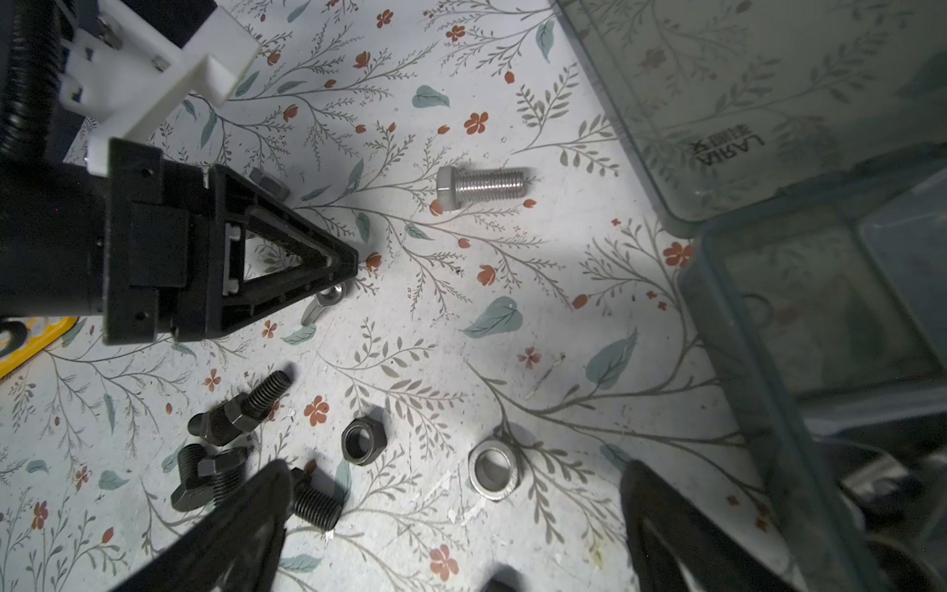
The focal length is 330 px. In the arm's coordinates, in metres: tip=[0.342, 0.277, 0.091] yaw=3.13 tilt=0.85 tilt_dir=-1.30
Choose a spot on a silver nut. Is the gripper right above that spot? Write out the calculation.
Silver nut: at (494, 472)
Going straight down, the gripper lands at: (497, 452)
Offset right in the image ≈ -0.003 m
Offset up in the image ≈ -0.008 m
Image right, in the arm's axes = (cos(yaw), sin(yaw)) = (cos(3.13), sin(3.13)) = (-1.000, 0.012)
Image up, in the arm's axes = (-sin(yaw), cos(yaw)) = (-0.012, -1.000)
Move = offset right × image right + offset up × image up = -0.003 × (-1.000, 0.012) + (-0.008) × (-0.012, -1.000) = (0.003, 0.008) m
Target = tip + move = (0.342, 0.277) + (0.003, 0.008) = (0.345, 0.285) m
Length of the move = √(0.003² + 0.008²) = 0.009 m
Lined up (within 0.02 m)? 0.009 < 0.02, so yes
